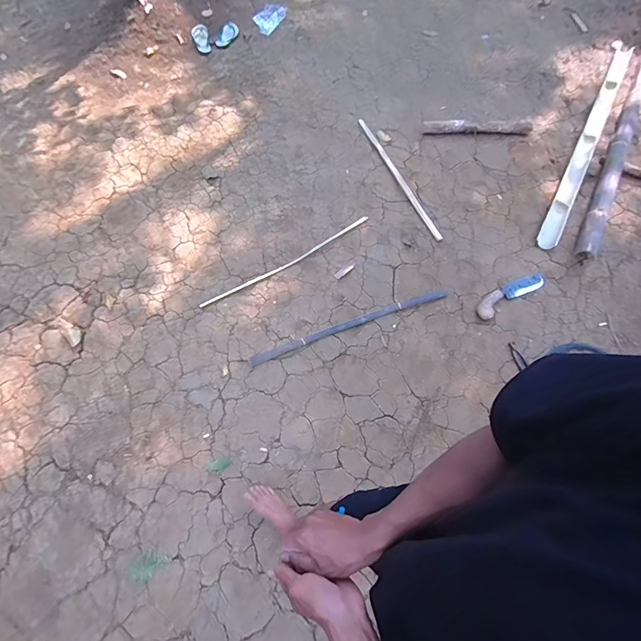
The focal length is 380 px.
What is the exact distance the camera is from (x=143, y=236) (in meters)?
1.804

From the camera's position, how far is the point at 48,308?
163.6 cm

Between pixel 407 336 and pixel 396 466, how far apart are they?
51.9cm

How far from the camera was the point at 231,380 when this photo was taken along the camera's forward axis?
4.894 ft

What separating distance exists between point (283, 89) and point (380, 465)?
2146 mm

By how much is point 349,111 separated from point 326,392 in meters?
1.631

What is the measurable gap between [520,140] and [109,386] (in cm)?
236.8

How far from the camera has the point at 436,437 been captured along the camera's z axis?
1412 mm

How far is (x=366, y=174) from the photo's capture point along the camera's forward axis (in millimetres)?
1991

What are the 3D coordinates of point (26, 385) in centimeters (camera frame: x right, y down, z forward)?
(-114.1, 25.3, 148.1)

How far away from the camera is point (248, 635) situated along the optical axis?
1.140 m

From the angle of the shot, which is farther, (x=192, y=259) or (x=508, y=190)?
(x=508, y=190)

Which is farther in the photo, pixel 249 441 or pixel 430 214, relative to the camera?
pixel 430 214

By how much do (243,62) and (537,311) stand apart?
2.216 meters

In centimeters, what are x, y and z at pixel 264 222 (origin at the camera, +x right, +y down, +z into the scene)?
(-26.9, -47.2, 183.1)

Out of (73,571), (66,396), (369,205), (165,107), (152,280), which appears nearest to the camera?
(73,571)

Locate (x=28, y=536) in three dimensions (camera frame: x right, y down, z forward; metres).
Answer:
(-0.943, 0.699, 1.231)

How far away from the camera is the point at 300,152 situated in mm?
2061

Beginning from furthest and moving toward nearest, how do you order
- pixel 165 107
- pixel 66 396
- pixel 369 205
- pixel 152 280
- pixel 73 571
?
pixel 165 107
pixel 369 205
pixel 152 280
pixel 66 396
pixel 73 571

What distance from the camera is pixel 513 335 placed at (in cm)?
158.7

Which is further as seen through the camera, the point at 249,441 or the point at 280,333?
the point at 280,333

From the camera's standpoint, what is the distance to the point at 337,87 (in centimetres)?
230.2

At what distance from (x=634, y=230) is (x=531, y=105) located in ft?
3.168
